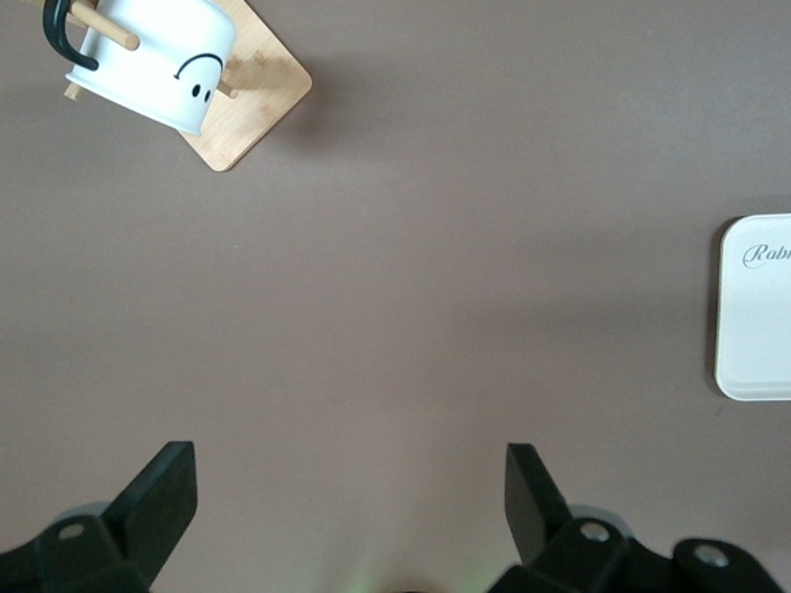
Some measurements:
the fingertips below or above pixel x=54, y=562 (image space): above
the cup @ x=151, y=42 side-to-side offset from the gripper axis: left 142 millimeters
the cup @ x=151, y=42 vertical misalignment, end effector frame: up 196 millimeters
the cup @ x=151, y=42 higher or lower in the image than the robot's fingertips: higher
